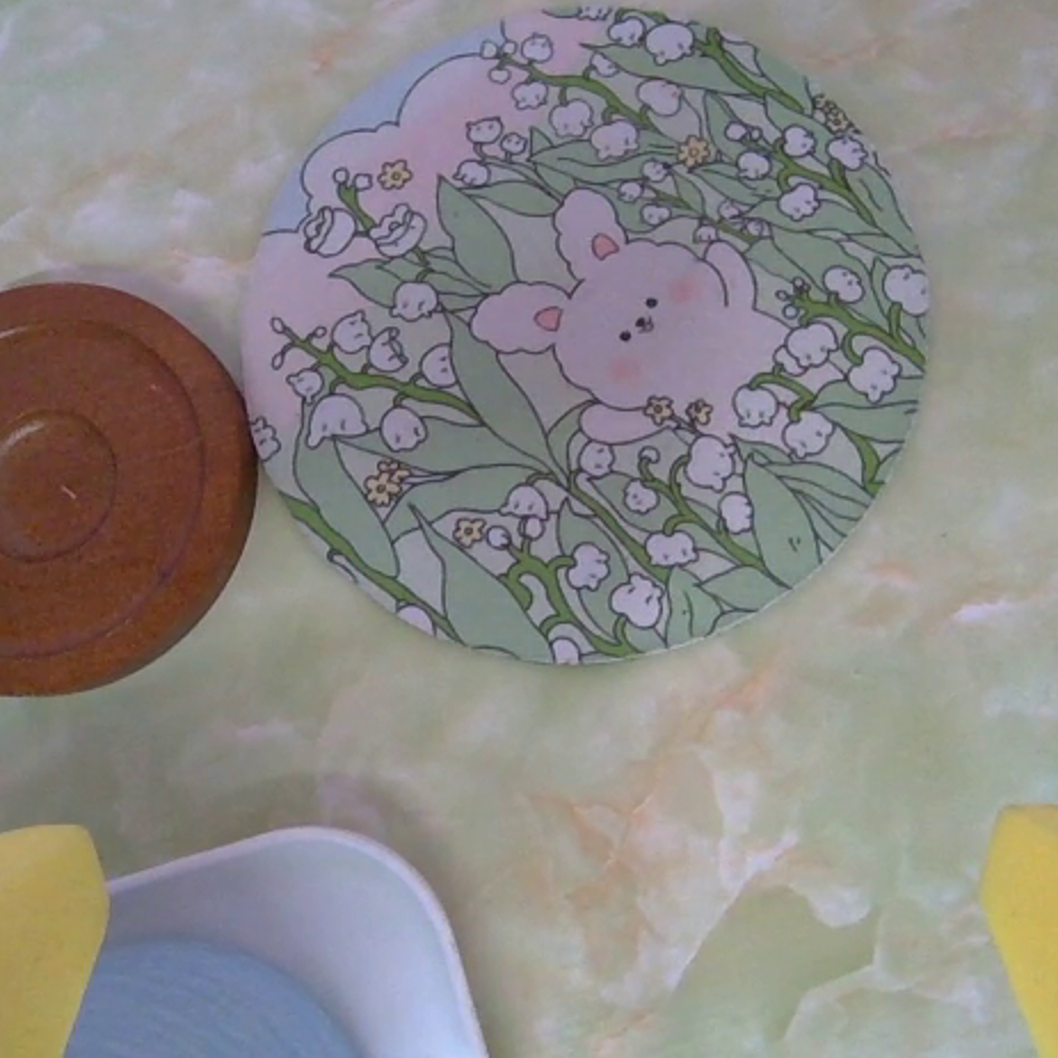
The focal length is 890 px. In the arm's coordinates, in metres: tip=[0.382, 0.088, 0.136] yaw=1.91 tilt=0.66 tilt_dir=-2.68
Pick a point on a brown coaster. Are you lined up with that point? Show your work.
Brown coaster: pixel (44, 483)
Spot straight below the gripper: (592, 776)
Error right in the picture: about -0.139 m
Error up in the picture: about 0.077 m
Picture right, in the arm's axes = (cos(yaw), sin(yaw)) = (cos(1.91), sin(1.91)) = (-0.333, 0.943)
Picture up, in the arm's axes = (-sin(yaw), cos(yaw)) = (-0.943, -0.333)
Move = error right * picture right + error up * picture up = -0.139 * (-0.333, 0.943) + 0.077 * (-0.943, -0.333) = (-0.026, -0.157) m
New position = tip + move = (0.382, 0.088) + (-0.026, -0.157) = (0.356, -0.069) m
Length of the move = sqrt((-0.026)^2 + (-0.157)^2) = 0.159 m
Lined up (within 0.02 m)? 0.159 >= 0.02, so no
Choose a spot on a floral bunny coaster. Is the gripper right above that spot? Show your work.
Floral bunny coaster: pixel (588, 327)
Spot straight below the gripper: (592, 776)
Error right in the picture: about 0.004 m
Error up in the picture: about 0.112 m
Picture right, in the arm's axes = (cos(yaw), sin(yaw)) = (cos(1.91), sin(1.91)) = (-0.333, 0.943)
Picture up, in the arm's axes = (-sin(yaw), cos(yaw)) = (-0.943, -0.333)
Move = error right * picture right + error up * picture up = 0.004 * (-0.333, 0.943) + 0.112 * (-0.943, -0.333) = (-0.107, -0.034) m
New position = tip + move = (0.382, 0.088) + (-0.107, -0.034) = (0.275, 0.054) m
Length of the move = sqrt((-0.107)^2 + (-0.034)^2) = 0.112 m
Lined up (within 0.02 m)? 0.112 >= 0.02, so no
